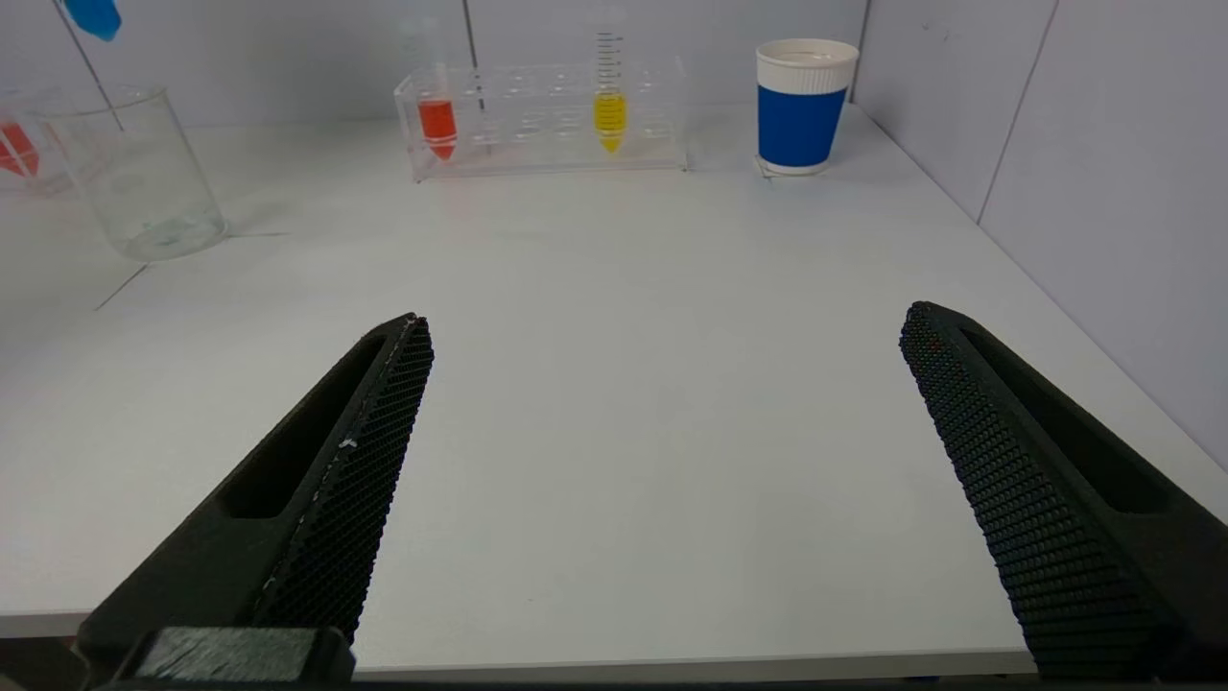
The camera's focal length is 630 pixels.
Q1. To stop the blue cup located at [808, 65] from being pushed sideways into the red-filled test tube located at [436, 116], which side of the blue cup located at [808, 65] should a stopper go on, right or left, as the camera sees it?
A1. left

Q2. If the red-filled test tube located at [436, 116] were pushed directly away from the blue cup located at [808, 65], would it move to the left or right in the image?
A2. left

